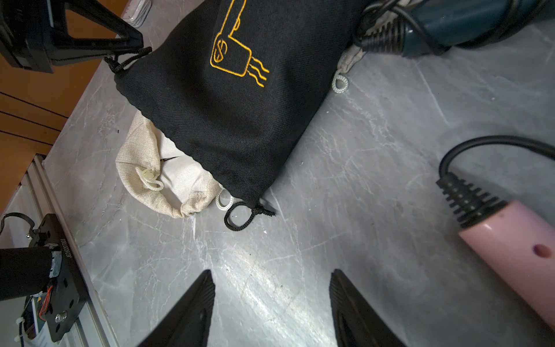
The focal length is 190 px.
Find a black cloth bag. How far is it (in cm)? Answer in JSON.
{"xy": [232, 84], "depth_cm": 15.7}
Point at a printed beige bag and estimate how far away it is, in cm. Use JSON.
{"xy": [162, 176], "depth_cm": 25.6}
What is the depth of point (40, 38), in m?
0.149
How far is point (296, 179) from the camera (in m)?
0.184
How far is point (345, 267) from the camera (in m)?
0.151
